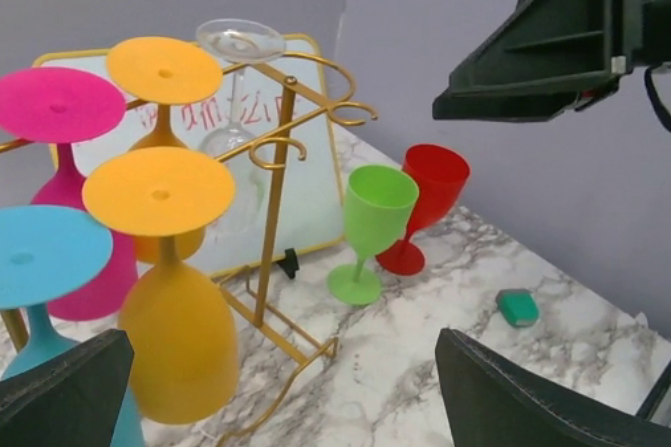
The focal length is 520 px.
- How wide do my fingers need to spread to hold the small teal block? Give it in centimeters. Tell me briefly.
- 4.9 cm
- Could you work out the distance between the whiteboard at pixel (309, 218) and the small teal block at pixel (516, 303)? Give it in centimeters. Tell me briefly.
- My estimate is 30.4 cm.
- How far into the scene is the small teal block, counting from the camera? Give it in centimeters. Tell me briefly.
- 70.5 cm or so.
